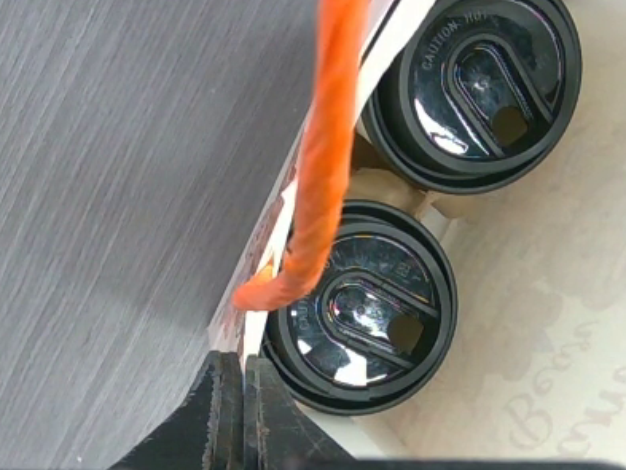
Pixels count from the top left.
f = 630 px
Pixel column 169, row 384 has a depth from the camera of 37.8cm.
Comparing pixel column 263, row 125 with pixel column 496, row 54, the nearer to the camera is pixel column 496, row 54.
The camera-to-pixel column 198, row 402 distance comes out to 10.6cm.
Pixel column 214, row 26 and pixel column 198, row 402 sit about 30.4cm from each other.
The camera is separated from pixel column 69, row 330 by 36.3cm.
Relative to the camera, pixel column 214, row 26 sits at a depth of 36.8cm.
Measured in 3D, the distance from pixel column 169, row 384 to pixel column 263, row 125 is 16.9cm.
